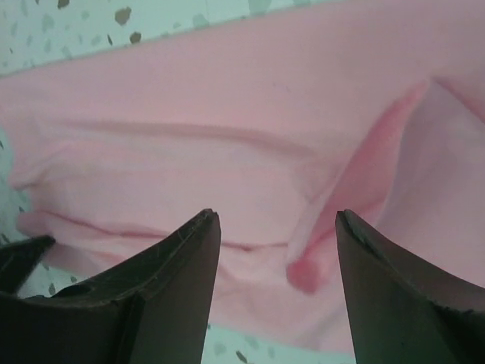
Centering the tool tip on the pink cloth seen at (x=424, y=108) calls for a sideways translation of 82 millimeters to the right.
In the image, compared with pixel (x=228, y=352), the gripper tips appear higher.
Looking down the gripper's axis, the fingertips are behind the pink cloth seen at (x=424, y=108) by 84 millimeters.
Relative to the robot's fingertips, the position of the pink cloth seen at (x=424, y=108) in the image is higher.
